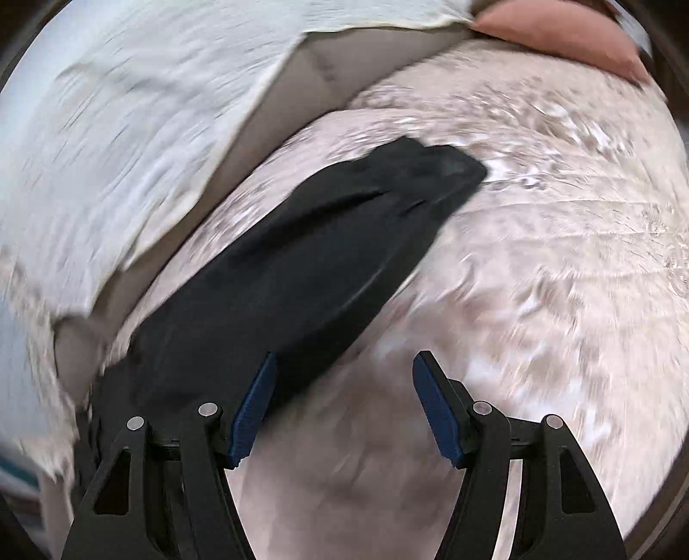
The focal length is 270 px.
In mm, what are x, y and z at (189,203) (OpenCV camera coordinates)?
(-231, -131, 342)

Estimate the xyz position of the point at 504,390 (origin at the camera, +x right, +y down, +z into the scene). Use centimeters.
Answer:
(7.8, 4.8, 10.4)

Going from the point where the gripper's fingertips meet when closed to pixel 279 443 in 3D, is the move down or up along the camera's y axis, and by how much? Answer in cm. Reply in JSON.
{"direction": "down", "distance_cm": 5.8}

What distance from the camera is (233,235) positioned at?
12.18 inches

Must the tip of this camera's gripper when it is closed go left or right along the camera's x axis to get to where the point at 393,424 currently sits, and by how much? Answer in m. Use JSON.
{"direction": "right", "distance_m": 0.025}

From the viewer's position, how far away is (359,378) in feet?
0.461

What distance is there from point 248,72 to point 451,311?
428 millimetres

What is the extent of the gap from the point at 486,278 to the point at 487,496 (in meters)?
0.121

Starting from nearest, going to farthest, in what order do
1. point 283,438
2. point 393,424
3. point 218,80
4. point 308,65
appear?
1. point 393,424
2. point 283,438
3. point 218,80
4. point 308,65

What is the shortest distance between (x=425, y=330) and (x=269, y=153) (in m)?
0.401

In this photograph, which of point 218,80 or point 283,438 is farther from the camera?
point 218,80

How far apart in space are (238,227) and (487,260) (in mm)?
285

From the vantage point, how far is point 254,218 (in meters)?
0.307

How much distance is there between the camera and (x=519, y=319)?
11.6 centimetres

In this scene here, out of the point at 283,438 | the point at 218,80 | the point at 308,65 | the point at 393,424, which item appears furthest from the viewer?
the point at 308,65

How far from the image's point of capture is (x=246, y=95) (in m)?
0.306

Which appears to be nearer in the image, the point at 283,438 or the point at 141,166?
the point at 283,438

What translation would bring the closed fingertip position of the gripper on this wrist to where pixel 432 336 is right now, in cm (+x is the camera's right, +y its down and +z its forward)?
(4.7, -1.2, 0.5)

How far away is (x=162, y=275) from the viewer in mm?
367

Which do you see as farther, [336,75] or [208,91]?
[336,75]

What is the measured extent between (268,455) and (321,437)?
4.1cm

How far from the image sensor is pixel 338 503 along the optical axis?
108mm

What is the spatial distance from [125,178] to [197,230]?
0.157 meters

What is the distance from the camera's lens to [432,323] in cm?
13.8

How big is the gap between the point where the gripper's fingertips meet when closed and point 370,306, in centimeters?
4.1

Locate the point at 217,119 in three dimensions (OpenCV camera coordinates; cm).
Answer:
(-18.5, -25.3, 30.6)

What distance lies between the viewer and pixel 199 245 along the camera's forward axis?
0.345m
